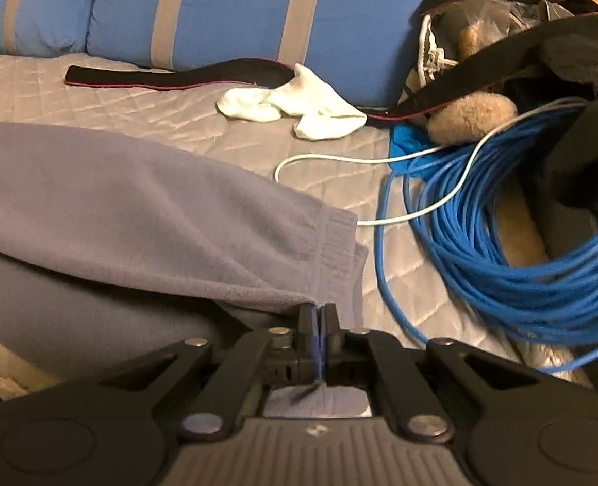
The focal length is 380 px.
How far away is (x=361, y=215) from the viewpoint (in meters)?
0.363

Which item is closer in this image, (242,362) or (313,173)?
(242,362)

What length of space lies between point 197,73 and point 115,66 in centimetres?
17.1

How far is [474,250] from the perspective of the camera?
327 millimetres

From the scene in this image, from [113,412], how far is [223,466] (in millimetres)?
24

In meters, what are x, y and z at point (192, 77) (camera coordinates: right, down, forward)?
(-0.160, -0.243, 0.513)

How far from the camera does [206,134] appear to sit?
42.4cm

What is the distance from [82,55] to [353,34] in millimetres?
491

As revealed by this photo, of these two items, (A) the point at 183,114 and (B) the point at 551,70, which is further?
(A) the point at 183,114

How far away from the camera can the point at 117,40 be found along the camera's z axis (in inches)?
21.20

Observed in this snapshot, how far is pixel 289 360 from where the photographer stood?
0.311 feet

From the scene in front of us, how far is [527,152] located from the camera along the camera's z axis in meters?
0.354

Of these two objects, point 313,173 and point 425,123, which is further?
point 425,123

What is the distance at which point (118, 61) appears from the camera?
1.843ft

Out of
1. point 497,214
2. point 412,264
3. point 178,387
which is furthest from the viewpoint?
point 497,214

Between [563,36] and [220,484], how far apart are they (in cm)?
56.2

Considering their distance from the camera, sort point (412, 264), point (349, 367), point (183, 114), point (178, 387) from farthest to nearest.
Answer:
point (183, 114), point (412, 264), point (349, 367), point (178, 387)

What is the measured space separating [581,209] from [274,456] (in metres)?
0.353

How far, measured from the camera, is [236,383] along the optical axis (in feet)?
0.235

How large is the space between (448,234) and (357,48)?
0.329 metres

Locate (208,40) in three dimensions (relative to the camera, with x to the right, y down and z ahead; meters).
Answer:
(-0.143, -0.310, 0.522)

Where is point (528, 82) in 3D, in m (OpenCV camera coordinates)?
(0.288, -0.200, 0.388)

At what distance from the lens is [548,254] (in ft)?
1.178
